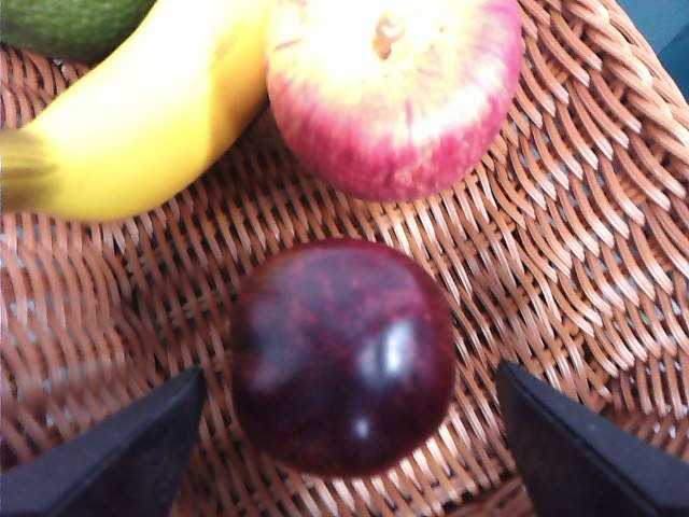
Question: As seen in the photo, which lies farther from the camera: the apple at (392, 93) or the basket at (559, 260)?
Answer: the basket

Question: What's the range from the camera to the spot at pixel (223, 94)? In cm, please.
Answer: 14.2 centimeters

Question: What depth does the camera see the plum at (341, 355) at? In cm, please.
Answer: 9.9 centimeters

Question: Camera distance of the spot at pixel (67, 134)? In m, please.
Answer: 0.112 meters

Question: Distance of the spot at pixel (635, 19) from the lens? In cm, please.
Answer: 20.4 centimeters

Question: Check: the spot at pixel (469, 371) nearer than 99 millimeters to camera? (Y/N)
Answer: N

